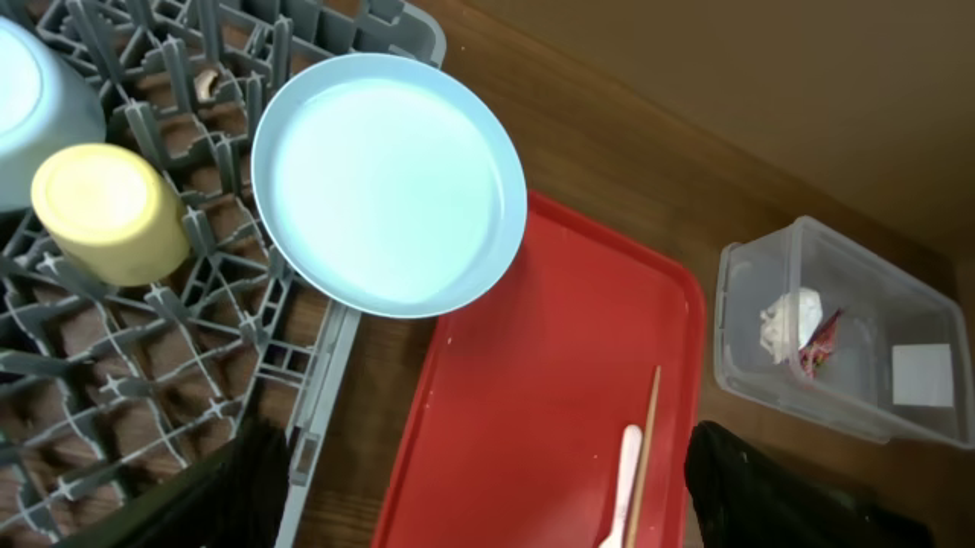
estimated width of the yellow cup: 6.2 centimeters
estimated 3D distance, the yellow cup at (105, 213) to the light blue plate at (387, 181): 16.0 centimeters
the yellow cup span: 9.5 centimeters
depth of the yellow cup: 25.9 centimeters
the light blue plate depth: 34.3 centimeters
